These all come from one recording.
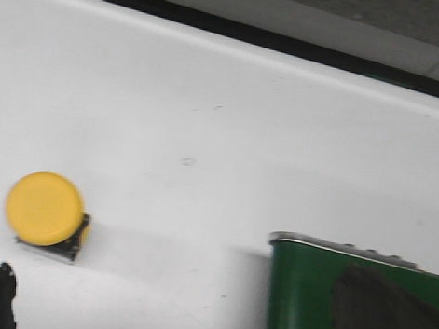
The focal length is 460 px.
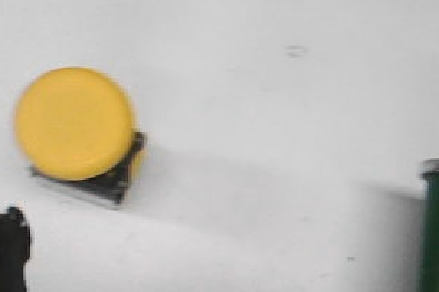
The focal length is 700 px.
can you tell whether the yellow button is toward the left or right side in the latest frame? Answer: Left.
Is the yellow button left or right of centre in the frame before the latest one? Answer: Left.
